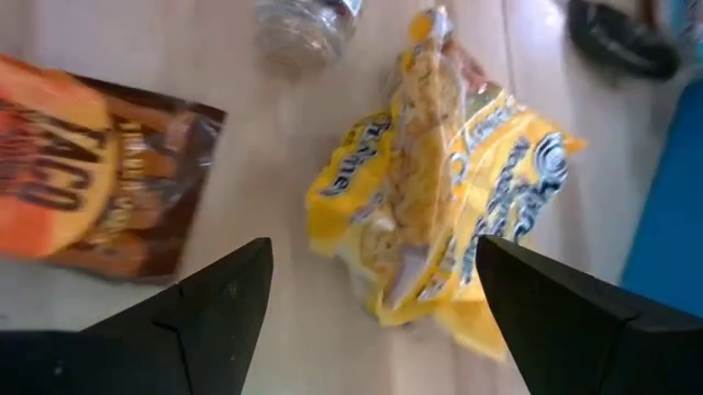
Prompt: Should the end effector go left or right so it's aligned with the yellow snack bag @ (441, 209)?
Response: right

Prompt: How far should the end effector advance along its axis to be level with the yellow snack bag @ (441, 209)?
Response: 2.3 cm

